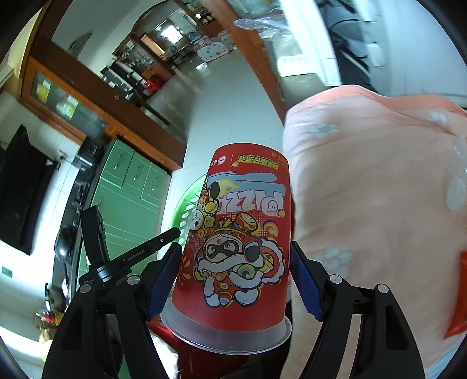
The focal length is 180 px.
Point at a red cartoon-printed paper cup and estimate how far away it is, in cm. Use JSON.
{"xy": [242, 233], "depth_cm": 9.1}
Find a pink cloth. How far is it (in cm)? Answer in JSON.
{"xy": [379, 204], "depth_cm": 15.3}
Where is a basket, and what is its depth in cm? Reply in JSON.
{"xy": [187, 204], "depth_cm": 44.1}
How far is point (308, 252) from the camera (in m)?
0.19
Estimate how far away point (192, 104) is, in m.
2.34
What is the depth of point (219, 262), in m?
0.09
